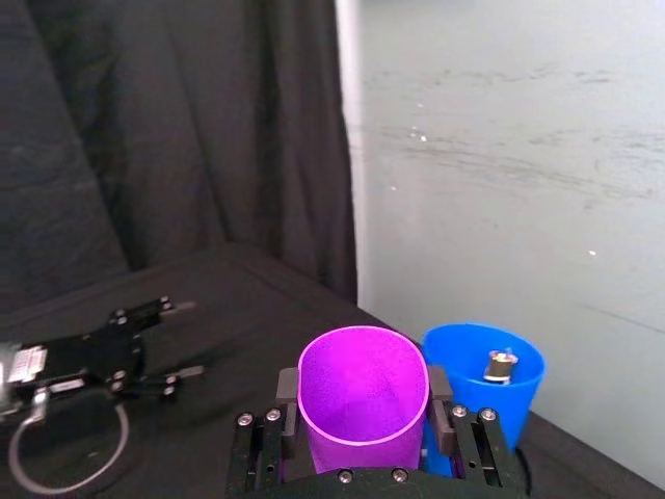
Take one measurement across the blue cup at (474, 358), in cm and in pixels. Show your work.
Physical size ≈ 6.3 cm
Edges: (437, 327), (530, 404)
Size in pixels = √((530 - 437)² + (404 - 327)²) = 121 px
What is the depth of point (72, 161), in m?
0.666
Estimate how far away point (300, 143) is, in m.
0.867
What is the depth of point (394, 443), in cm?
13.5
